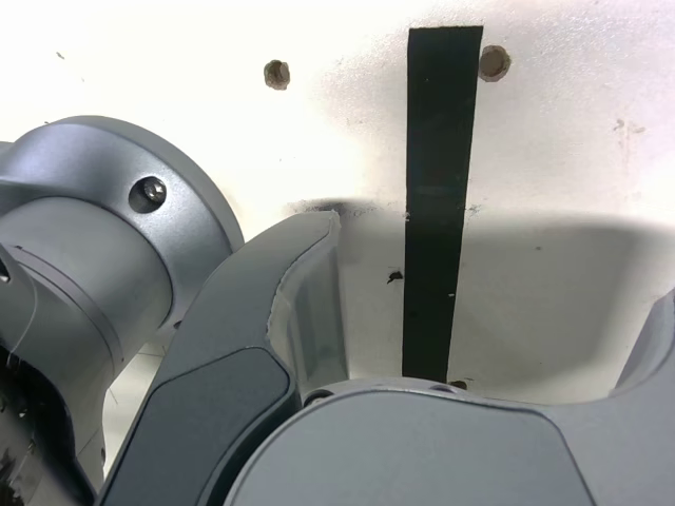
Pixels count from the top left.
How far away from the viewer does the point at (347, 166) sit? (in millimeters)
141
Is the gap between the camera and the point at (619, 108) smaller than 300 millimeters?
Yes.
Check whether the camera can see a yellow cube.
No.
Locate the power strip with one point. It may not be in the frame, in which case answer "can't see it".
can't see it
